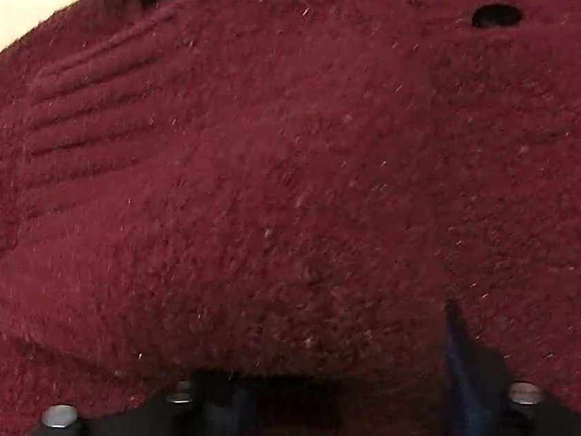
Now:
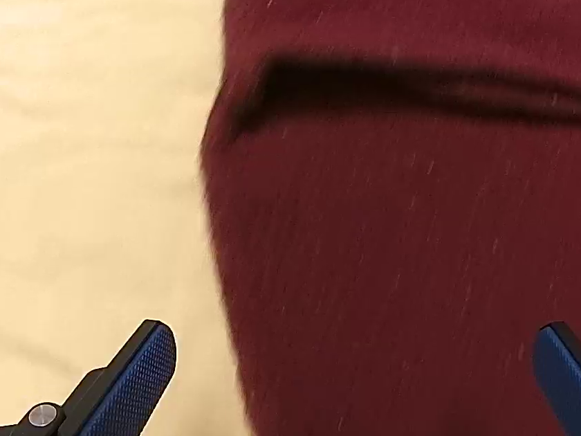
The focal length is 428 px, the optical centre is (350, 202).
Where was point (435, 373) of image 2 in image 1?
out of view
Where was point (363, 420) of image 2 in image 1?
out of view
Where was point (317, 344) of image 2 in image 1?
out of view
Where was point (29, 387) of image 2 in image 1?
out of view
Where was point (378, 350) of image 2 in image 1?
out of view
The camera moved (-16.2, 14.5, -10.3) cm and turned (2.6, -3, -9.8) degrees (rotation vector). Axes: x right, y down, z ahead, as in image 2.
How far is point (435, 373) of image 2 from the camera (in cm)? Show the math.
Match in image 1: out of view, so can't triangulate
Depth ≈ 16.8 cm
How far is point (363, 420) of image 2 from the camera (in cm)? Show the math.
Match in image 1: out of view, so can't triangulate
Depth ≈ 16.1 cm
